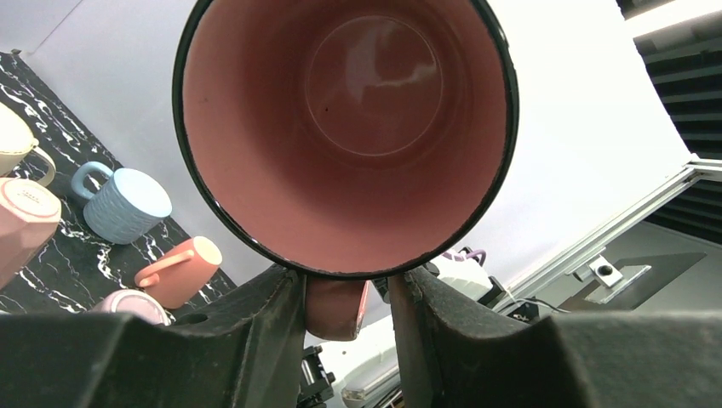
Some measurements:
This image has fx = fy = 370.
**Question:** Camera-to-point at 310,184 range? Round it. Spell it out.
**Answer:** Thirteen centimetres.

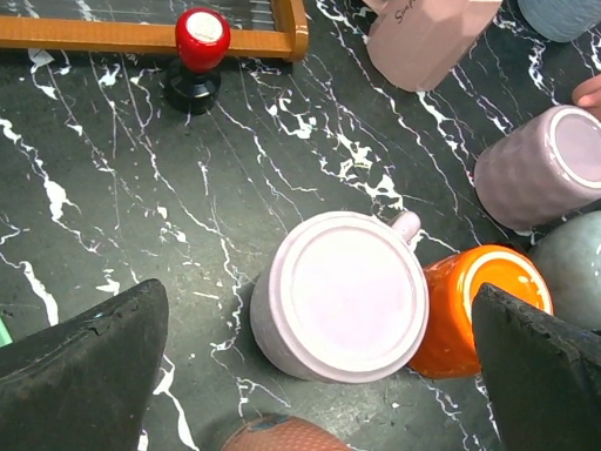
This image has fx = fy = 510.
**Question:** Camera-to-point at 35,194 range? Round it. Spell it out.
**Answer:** Thirty-four centimetres.

